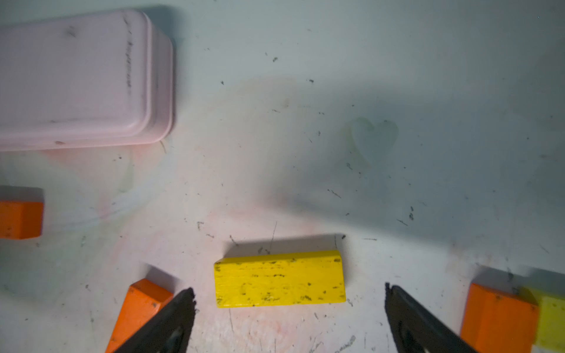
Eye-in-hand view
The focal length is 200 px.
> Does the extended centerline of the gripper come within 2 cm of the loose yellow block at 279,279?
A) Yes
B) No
B
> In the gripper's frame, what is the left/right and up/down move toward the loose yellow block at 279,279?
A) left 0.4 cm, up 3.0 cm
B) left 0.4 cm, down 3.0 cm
B
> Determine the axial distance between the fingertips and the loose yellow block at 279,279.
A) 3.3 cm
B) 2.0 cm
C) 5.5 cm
A
